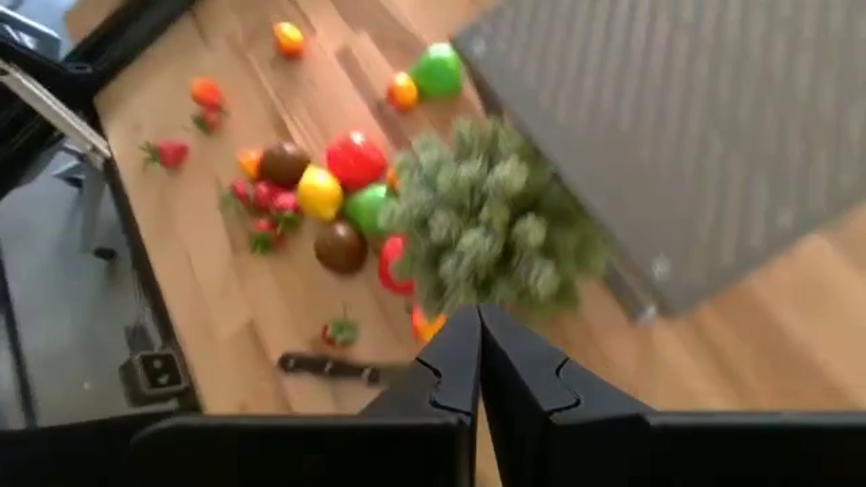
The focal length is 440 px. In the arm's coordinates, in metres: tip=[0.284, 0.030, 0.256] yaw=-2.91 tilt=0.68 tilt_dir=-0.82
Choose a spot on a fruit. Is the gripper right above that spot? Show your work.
Fruit: pixel (326, 191)
Going straight down, the gripper lands at: (580, 332)
Gap right in the picture ≈ -0.219 m
Gap up in the picture ≈ 0.133 m
Picture right, in the arm's axes = (cos(yaw), sin(yaw)) = (cos(-2.91), sin(-2.91)) = (-0.973, -0.230)
Picture up, in the arm's axes = (-sin(yaw), cos(yaw)) = (0.230, -0.973)
Move = gap right × picture right + gap up × picture up = -0.219 × (-0.973, -0.230) + 0.133 × (0.230, -0.973) = (0.244, -0.079) m
Target = tip + move = (0.284, 0.030) + (0.244, -0.079) = (0.528, -0.049) m
Distance to move = √(0.244² + (-0.079)²) = 0.256 m
Lined up (within 0.02 m)? 0.256 ≥ 0.02, so no
